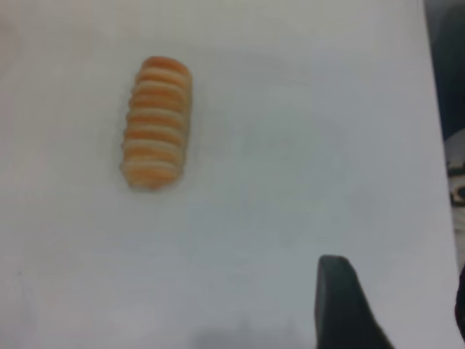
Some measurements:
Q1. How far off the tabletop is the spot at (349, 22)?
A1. 0.0 centimetres

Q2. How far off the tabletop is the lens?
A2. 43.7 centimetres

